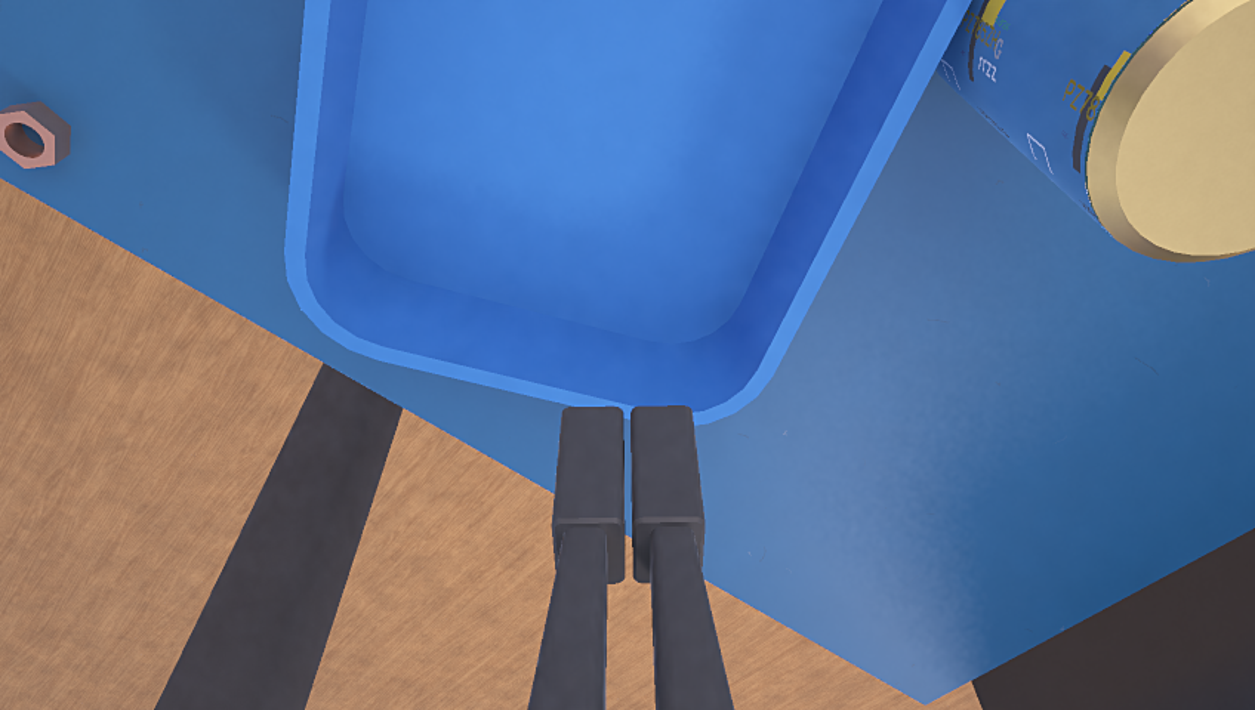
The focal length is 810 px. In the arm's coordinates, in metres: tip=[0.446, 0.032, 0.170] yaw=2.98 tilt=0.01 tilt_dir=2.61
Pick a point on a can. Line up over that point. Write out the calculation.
Can: at (1125, 111)
Spot straight below the gripper: (618, 87)
Error right in the image: about 0.101 m
Error up in the image: about 0.031 m (measured parallel to the ground, though from here the point appears below the landing spot)
Image right, in the arm's axes = (cos(yaw), sin(yaw)) = (cos(2.98), sin(2.98)) = (-0.987, 0.161)
Image up, in the arm's axes = (-sin(yaw), cos(yaw)) = (-0.161, -0.987)
Move = error right * image right + error up * image up = 0.101 * (-0.987, 0.161) + 0.031 * (-0.161, -0.987) = (-0.105, -0.014) m
New position = tip + move = (0.446, 0.032) + (-0.105, -0.014) = (0.341, 0.018) m
Length of the move = sqrt((-0.105)^2 + (-0.014)^2) = 0.106 m
Lined up before moving (within 0.02 m)? 0.106 >= 0.02, so no
